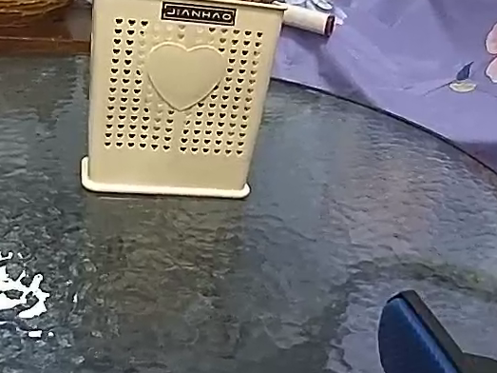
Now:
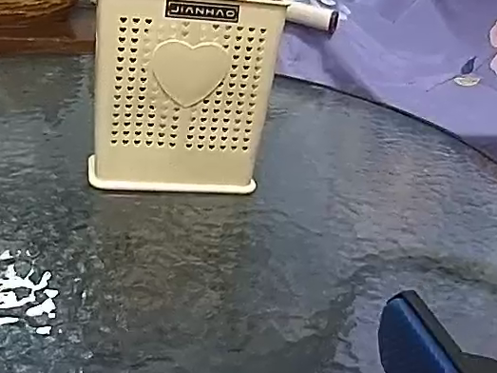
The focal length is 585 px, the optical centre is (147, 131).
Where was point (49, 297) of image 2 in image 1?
[40, 300]
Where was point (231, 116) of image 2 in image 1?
[226, 120]
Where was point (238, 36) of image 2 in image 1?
[234, 40]
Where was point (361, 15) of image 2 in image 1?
[357, 19]
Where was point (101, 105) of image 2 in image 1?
[95, 106]
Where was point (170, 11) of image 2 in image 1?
[166, 14]
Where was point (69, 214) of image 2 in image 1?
[62, 216]
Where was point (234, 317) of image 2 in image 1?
[226, 323]
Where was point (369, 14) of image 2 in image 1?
[365, 19]
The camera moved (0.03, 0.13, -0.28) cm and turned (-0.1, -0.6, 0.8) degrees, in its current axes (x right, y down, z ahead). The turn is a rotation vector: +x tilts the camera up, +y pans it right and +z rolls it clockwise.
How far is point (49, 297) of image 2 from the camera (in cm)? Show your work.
Same point in image 1: (40, 300)
Lens distortion: too large to triangulate
Estimated depth ≈ 32.1 cm
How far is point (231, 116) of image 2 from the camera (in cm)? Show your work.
Same point in image 1: (226, 120)
Lens distortion: small
With the camera's turn undone = (226, 120) rotated by (0.1, 0.6, -0.8) degrees = (232, 118)
Parallax in y = 118 - 116 = 2 px, too small to triangulate
Estimated depth ≈ 44.4 cm
